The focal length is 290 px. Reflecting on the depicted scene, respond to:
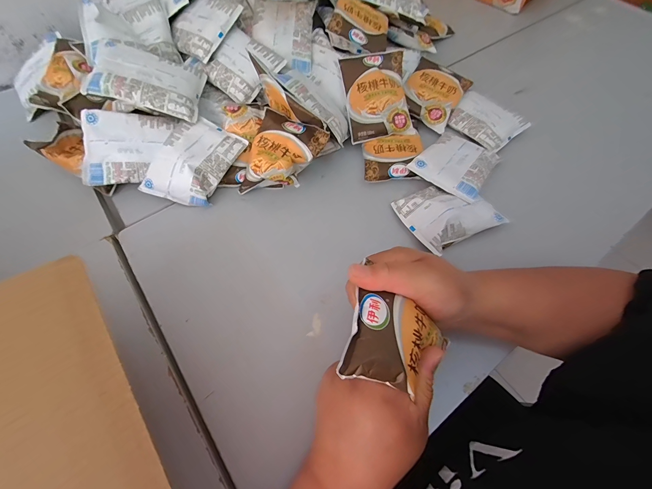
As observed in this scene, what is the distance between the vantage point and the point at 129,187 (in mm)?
405

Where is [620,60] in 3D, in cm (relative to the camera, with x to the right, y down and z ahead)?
(79.5, -49.5, 79.2)

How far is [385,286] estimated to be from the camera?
23.0 cm

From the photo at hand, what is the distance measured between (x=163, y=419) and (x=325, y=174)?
1.140ft

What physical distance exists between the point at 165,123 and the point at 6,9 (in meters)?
0.345

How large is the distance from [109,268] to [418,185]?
0.406m

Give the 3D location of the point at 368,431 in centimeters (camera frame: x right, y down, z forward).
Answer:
(2.9, 12.8, 20.2)

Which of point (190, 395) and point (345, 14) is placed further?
point (345, 14)

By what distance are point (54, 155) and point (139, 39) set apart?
205 millimetres

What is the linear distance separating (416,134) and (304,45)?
21.9 centimetres

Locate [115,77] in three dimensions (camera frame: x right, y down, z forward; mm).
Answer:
(-260, -206, 363)

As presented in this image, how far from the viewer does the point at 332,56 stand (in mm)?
452

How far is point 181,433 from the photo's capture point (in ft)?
0.903

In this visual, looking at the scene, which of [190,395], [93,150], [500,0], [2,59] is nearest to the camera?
[190,395]

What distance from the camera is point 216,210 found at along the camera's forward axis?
1.315 feet

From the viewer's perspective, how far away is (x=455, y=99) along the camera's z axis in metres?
0.480

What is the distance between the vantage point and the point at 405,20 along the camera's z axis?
50.0cm

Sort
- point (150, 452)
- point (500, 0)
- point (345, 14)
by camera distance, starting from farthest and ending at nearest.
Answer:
point (500, 0) → point (345, 14) → point (150, 452)

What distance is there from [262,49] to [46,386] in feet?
1.521

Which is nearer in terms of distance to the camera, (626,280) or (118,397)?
(118,397)

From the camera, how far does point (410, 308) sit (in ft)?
0.762

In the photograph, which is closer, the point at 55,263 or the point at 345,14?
the point at 55,263

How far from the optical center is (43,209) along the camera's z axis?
42.7cm
